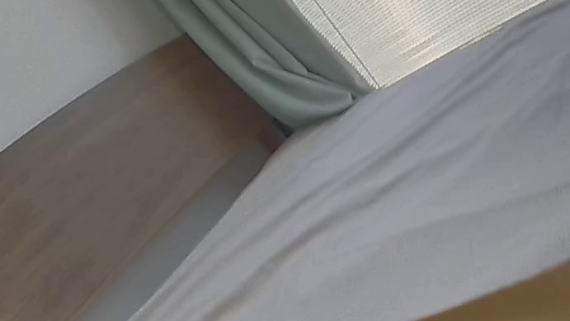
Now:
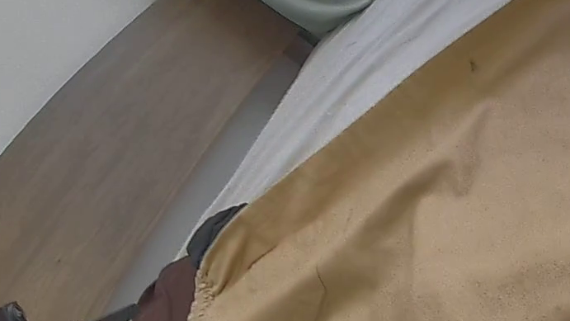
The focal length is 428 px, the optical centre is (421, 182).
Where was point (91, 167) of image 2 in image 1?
[29, 235]
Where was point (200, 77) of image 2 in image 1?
[160, 155]
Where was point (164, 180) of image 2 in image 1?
[102, 262]
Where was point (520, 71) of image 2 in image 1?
out of view
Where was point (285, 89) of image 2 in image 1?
[247, 179]
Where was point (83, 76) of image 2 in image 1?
[39, 133]
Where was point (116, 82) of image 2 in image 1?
[71, 147]
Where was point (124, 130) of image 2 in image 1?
[70, 201]
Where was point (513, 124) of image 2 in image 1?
out of view
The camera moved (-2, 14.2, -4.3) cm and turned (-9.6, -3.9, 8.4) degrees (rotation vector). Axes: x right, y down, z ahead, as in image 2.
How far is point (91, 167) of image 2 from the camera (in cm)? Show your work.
Same point in image 1: (29, 235)
Lens distortion: too large to triangulate
Depth by eye ≈ 84.3 cm
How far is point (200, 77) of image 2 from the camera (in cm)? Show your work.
Same point in image 1: (160, 155)
Lens distortion: too large to triangulate
Depth by eye ≈ 109.7 cm
